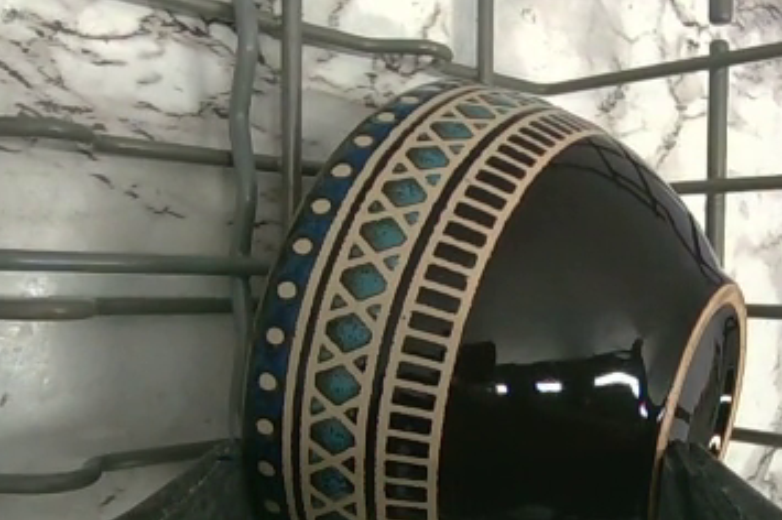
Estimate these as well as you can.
1. From where this photo was taken, how far away is the black bowl at (x=498, y=410)? In mm, please.
125
2. What's the left-right separation from the fingertips to the black bowl at (x=498, y=410)? In mm, please. Use signs: + is right.
5
